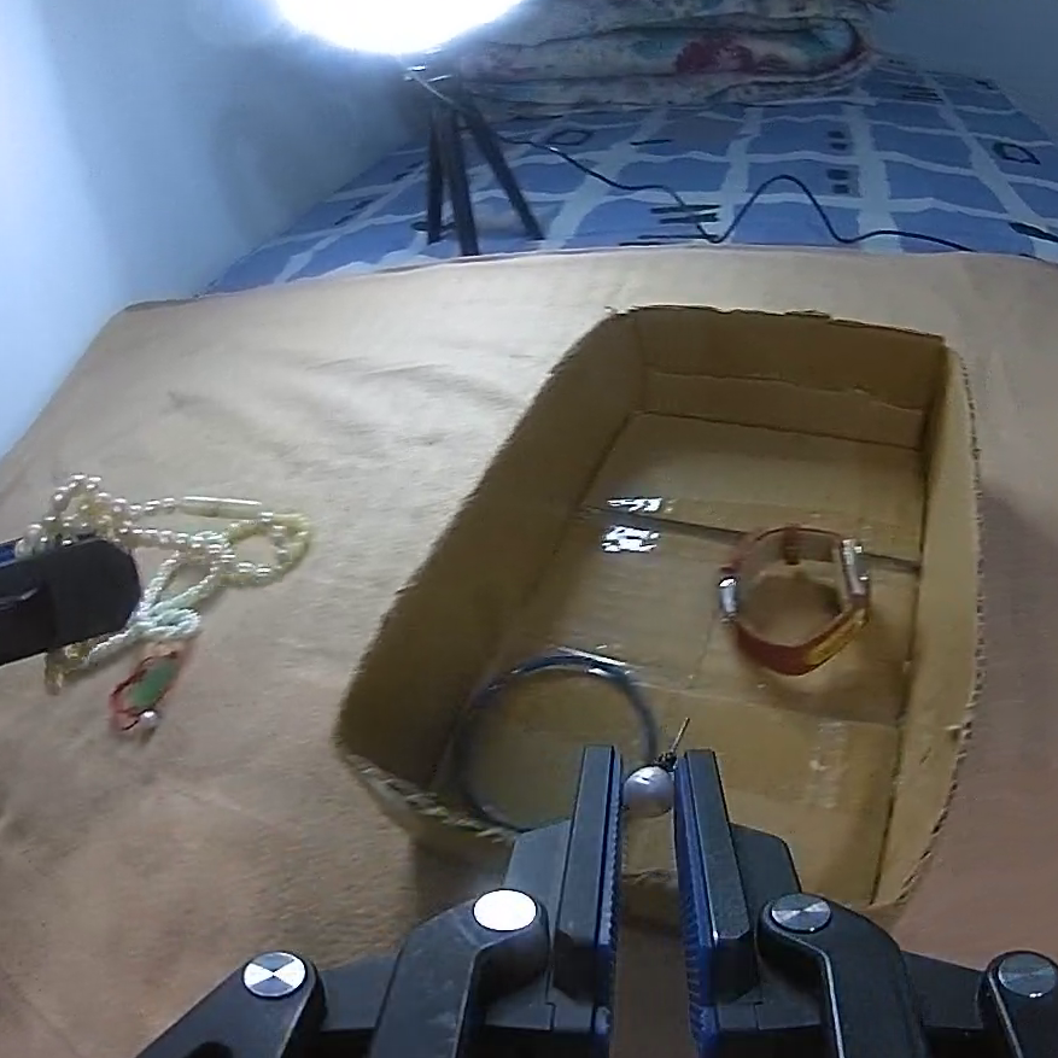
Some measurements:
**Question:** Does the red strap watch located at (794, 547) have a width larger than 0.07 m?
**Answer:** no

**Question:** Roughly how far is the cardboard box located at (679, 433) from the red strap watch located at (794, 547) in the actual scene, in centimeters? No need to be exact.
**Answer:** I'd say 11 cm.

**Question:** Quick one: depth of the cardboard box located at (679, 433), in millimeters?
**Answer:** 371 mm, roughly.

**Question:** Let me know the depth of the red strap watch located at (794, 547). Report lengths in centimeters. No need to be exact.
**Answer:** About 29 cm from the camera.

